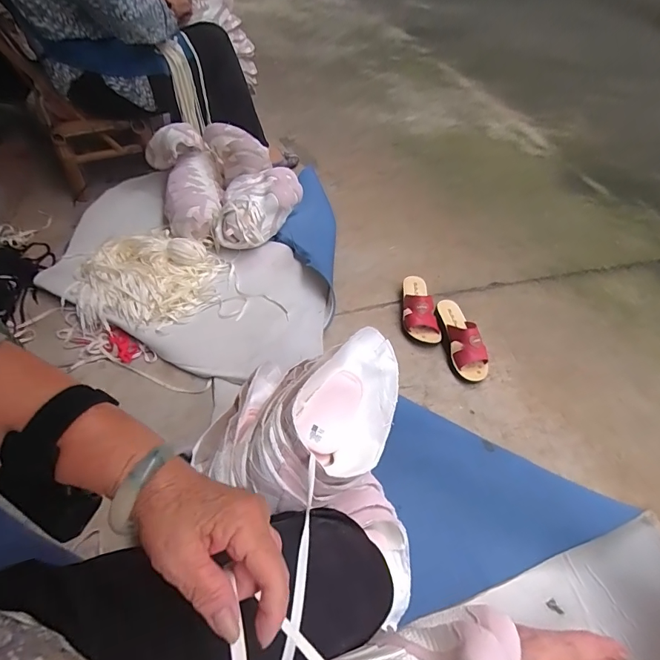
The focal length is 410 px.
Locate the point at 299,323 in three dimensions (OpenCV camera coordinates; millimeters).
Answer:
(-72, -15, 987)

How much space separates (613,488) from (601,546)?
139mm

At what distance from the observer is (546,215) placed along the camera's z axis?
1435mm

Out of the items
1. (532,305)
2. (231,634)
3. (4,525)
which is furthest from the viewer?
(532,305)

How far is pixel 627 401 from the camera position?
948 mm

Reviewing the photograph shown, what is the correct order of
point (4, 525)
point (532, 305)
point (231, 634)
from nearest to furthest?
point (231, 634) → point (4, 525) → point (532, 305)

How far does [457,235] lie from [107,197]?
105.0 cm

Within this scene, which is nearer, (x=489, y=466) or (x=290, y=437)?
(x=290, y=437)

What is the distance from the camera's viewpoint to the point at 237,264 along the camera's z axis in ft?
3.760

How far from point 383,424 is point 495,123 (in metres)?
1.699

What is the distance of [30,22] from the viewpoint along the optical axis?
920mm

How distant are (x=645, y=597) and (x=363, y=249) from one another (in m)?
0.964

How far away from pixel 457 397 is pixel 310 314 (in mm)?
392

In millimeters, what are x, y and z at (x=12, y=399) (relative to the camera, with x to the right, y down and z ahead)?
(-197, 43, 256)

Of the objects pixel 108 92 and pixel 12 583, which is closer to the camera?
pixel 12 583

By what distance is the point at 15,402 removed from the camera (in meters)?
0.256

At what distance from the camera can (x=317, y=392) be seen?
586 mm

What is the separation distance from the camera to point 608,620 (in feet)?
2.165

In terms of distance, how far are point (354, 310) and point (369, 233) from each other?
0.334 meters

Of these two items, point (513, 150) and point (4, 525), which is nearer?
point (4, 525)

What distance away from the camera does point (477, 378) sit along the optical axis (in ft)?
3.103

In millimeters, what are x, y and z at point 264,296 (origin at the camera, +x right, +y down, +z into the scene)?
(-167, -86, 1052)

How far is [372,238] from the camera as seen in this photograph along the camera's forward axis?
1267 mm
